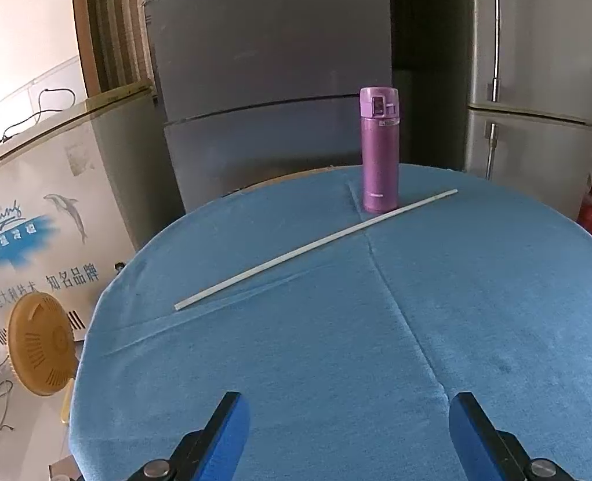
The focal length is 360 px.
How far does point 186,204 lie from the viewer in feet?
3.08

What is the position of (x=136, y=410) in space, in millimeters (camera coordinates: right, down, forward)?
(-183, 175, 332)

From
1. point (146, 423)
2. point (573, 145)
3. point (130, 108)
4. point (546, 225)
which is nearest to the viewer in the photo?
point (146, 423)

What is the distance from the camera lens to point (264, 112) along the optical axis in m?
0.83

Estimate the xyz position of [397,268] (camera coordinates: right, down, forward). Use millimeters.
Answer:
(140, 37, 477)

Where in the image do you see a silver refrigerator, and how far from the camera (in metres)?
[532,35], 0.697 metres

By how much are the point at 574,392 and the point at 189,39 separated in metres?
0.94

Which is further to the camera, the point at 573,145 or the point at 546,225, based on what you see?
the point at 573,145

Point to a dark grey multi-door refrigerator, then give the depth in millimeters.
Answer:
(265, 53), 745 millimeters

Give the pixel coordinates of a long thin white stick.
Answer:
(291, 255)

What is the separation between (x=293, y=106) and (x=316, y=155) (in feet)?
0.47

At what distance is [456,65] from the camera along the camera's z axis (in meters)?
0.89

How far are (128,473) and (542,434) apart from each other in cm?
40.5

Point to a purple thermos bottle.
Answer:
(380, 152)

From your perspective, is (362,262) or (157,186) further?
(157,186)

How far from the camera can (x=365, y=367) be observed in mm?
343

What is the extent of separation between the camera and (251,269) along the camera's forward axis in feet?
1.69

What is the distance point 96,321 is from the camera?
0.46 meters

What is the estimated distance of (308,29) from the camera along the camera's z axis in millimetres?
717

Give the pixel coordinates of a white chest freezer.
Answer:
(28, 232)

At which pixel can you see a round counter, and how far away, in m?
(521,313), 0.368 m

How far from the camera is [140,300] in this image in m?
0.50

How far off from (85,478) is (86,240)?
0.93m
